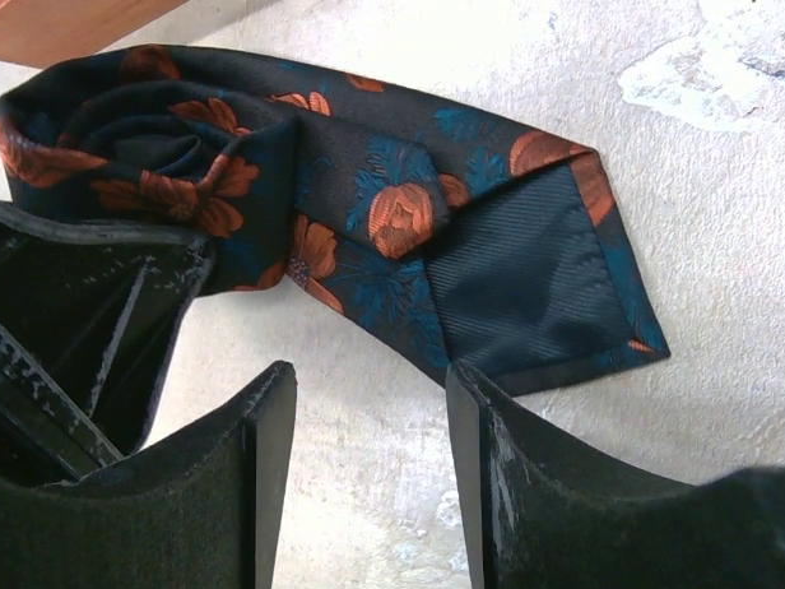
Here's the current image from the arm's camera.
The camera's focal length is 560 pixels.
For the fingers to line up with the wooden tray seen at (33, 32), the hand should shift 14.3 cm to the left.
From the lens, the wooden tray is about 23.1 cm away.
